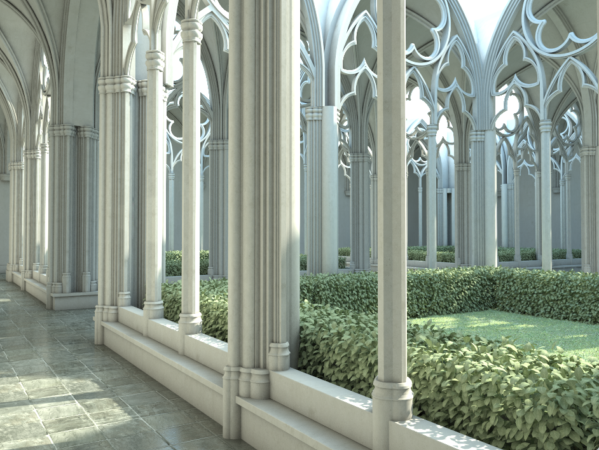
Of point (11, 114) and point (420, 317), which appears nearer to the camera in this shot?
point (420, 317)

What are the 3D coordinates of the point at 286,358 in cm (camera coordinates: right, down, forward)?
(-11, 108, 458)

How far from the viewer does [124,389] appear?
20.1ft

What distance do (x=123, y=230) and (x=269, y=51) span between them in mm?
4794

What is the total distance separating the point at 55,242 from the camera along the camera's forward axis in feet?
40.8

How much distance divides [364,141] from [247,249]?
42.3ft

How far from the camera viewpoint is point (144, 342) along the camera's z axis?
272 inches

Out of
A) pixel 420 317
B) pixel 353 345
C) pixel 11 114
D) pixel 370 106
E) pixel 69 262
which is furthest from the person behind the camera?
pixel 11 114

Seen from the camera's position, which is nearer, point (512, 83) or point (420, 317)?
point (420, 317)

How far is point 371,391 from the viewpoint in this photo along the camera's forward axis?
409 centimetres

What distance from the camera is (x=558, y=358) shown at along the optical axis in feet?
11.5

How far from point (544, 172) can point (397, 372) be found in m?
9.84

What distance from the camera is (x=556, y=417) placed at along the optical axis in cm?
295

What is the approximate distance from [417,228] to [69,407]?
3186cm

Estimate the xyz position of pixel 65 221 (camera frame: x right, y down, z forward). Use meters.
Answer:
(-5.15, -0.09, 12.39)

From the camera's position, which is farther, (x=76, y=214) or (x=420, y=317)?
(x=76, y=214)

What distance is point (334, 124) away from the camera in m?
10.6

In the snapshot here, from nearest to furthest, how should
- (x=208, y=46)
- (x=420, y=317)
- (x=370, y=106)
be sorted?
(x=420, y=317) → (x=208, y=46) → (x=370, y=106)

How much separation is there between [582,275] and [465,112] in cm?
457

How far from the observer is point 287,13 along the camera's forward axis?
475 centimetres

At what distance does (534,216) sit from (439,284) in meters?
23.1

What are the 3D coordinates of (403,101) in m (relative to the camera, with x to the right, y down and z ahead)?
(0.63, -0.75, 3.43)

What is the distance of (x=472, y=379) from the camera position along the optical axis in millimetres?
3381
